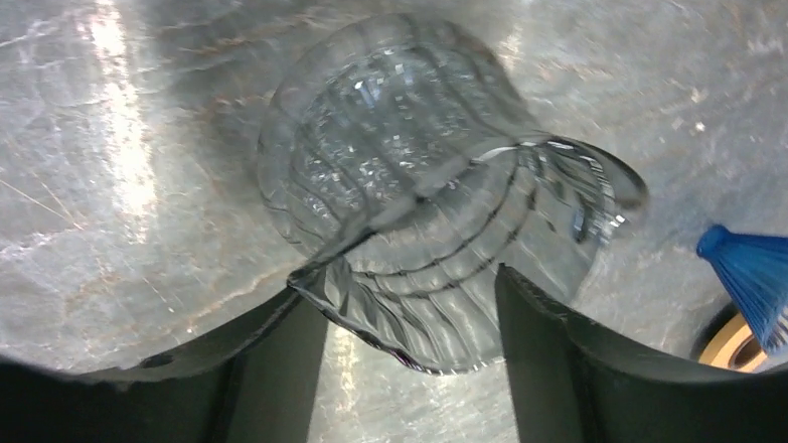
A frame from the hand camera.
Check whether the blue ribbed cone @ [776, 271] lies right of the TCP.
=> Yes.
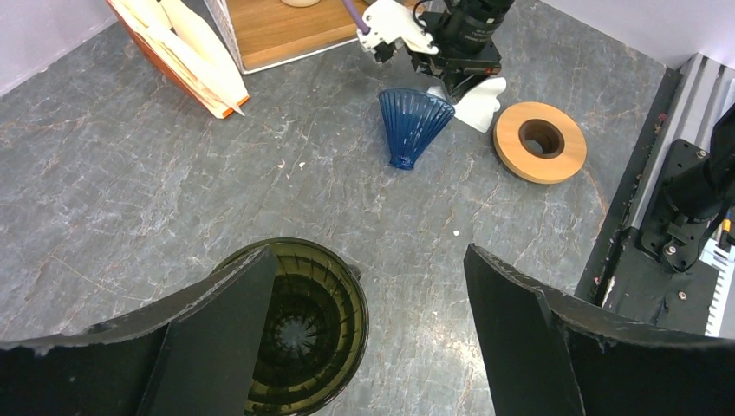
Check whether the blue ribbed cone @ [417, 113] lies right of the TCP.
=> Yes.
